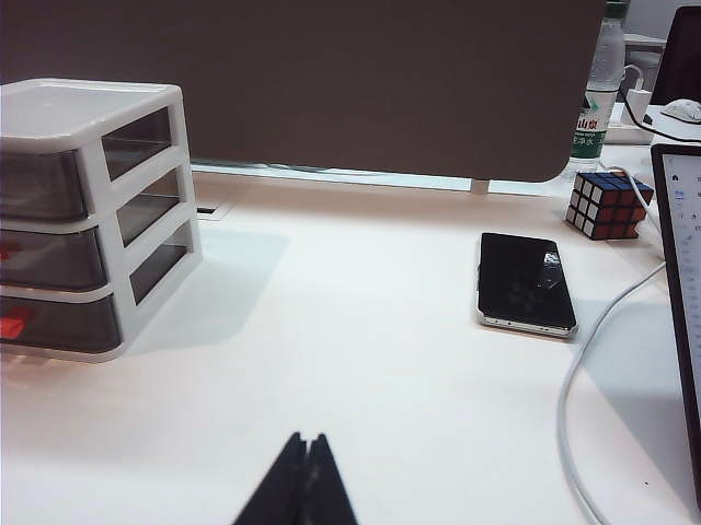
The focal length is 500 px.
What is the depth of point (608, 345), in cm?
39.1
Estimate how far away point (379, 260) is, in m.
0.50
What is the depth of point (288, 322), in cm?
40.1
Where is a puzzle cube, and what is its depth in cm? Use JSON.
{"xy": [608, 203], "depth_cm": 53.0}
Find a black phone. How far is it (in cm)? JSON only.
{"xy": [525, 282], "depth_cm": 44.8}
